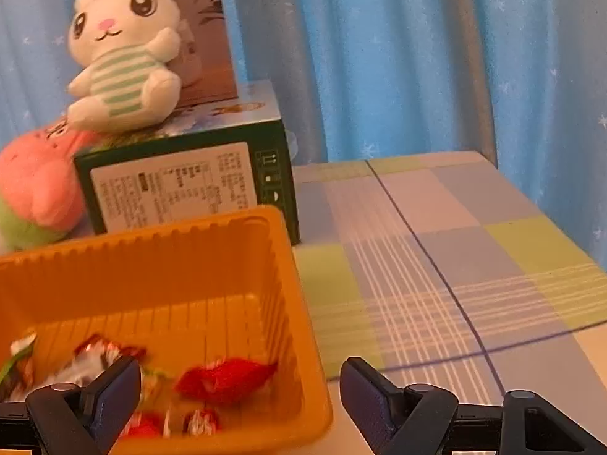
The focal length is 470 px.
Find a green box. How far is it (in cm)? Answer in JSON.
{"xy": [219, 157], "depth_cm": 41.1}
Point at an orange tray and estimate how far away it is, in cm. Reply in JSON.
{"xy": [209, 289], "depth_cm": 37.8}
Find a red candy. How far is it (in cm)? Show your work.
Position in the image: (229, 381)
Endpoints: (221, 360), (233, 402)
Size in the image = √((233 - 221)² + (402 - 360)²) = 44 px
Actual size ≈ 2.7 cm
Depth = focal length × actual size / size in the image = 470 × 2.7 / 44 = 28.8 cm
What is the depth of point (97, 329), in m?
0.376
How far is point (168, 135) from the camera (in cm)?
40.9
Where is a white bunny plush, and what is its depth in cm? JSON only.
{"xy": [123, 31], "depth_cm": 39.8}
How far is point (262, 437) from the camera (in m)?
0.197
